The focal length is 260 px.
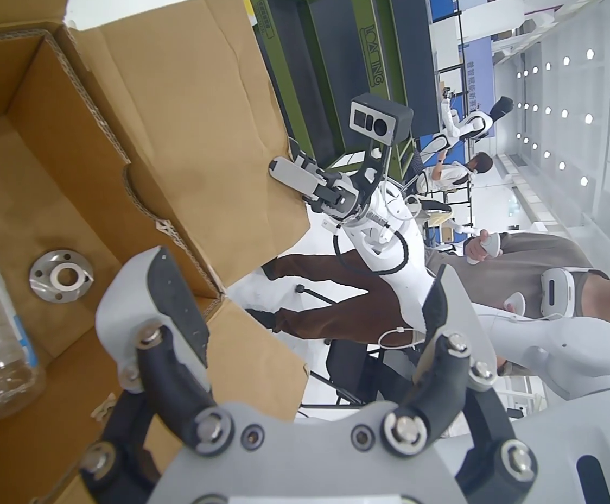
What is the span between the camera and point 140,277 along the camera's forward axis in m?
0.09

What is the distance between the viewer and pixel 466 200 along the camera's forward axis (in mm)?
4071

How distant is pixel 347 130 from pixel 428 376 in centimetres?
135.8

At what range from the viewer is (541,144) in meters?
5.68

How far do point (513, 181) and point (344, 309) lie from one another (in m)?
6.67

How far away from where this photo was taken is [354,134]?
4.157 ft

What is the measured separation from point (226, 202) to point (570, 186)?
7572 millimetres

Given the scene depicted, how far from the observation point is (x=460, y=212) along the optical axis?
13.929 feet

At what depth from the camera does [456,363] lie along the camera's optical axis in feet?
0.24

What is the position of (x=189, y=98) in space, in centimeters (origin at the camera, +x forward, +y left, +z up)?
(18.3, 8.3, 10.9)

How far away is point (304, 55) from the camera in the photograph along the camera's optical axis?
107.8cm

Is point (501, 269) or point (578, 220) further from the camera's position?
point (578, 220)

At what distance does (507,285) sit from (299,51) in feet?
3.85

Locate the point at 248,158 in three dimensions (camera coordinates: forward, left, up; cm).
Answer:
(23.1, 5.0, 8.3)

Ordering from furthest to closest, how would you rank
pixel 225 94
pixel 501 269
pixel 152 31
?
pixel 501 269 > pixel 225 94 > pixel 152 31

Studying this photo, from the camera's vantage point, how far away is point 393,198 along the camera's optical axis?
1.318 ft

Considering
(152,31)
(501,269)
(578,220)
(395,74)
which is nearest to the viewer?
(152,31)

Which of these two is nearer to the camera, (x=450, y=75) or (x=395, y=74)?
(x=395, y=74)

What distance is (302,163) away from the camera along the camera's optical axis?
29.2 centimetres

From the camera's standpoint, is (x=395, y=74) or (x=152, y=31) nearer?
(x=152, y=31)

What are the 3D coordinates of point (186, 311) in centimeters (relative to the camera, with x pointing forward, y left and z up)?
(10.1, 4.6, -2.3)

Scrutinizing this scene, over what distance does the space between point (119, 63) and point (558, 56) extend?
8.06 meters

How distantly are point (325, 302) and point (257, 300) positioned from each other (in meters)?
0.51
